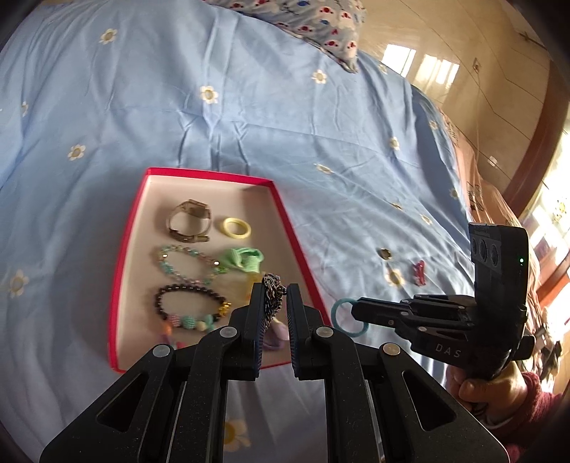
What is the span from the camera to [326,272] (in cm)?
29.2

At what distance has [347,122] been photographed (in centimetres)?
56.1

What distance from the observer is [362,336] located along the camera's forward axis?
0.23m

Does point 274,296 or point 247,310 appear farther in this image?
point 274,296

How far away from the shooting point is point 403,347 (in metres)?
0.22

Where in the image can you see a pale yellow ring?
[236, 227]

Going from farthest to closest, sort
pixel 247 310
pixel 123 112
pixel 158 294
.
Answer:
1. pixel 123 112
2. pixel 158 294
3. pixel 247 310

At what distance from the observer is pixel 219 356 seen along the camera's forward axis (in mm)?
65

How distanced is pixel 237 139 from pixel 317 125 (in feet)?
0.75

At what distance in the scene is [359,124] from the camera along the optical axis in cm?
57.3

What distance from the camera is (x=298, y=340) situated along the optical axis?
76 millimetres

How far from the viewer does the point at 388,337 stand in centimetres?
23.1

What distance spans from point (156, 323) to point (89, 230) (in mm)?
178

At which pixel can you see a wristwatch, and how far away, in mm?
(189, 220), 281 mm

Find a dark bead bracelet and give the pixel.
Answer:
(189, 303)

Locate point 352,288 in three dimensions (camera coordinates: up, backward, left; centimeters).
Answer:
(-7.4, -28.1, -10.7)

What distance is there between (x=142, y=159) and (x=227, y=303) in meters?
0.34

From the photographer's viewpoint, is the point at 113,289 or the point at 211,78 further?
the point at 211,78

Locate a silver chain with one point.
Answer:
(271, 295)

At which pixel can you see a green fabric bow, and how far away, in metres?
[242, 258], 0.251 metres

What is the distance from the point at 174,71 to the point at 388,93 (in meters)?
0.68

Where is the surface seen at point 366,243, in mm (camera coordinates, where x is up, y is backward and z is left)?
(-15, -366, -163)

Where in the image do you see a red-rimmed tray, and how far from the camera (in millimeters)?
(281, 209), 329 millimeters
